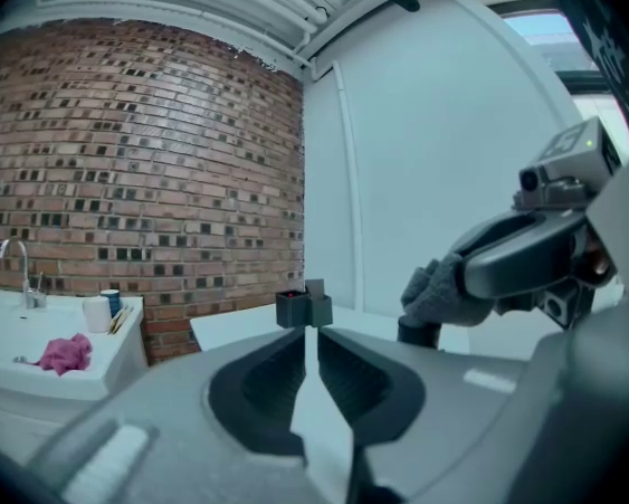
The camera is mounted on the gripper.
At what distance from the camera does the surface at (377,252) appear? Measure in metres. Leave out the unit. 0.690
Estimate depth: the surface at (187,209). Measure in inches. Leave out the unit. 22.6
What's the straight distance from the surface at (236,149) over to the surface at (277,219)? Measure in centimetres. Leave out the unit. 42.9
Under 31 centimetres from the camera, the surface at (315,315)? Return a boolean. false
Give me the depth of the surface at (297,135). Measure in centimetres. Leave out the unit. 97.9
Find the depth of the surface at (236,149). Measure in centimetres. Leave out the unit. 70.9
